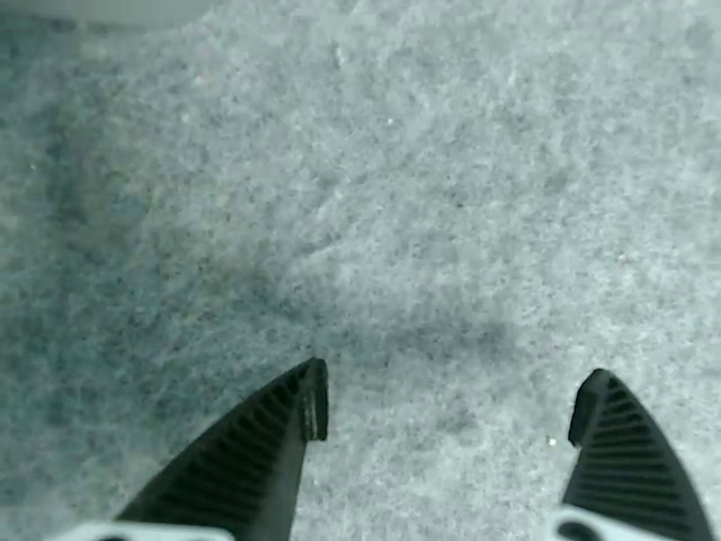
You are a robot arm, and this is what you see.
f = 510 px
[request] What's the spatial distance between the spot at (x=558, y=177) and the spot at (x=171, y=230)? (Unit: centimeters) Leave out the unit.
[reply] 10.6
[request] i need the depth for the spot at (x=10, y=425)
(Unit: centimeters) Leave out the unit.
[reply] 13.2
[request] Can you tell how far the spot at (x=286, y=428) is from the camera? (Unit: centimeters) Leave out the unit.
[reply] 9.8
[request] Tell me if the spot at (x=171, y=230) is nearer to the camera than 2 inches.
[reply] nope
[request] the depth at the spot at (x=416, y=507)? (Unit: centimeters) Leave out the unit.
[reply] 13.8
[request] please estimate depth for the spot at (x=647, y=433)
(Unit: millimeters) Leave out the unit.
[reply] 92
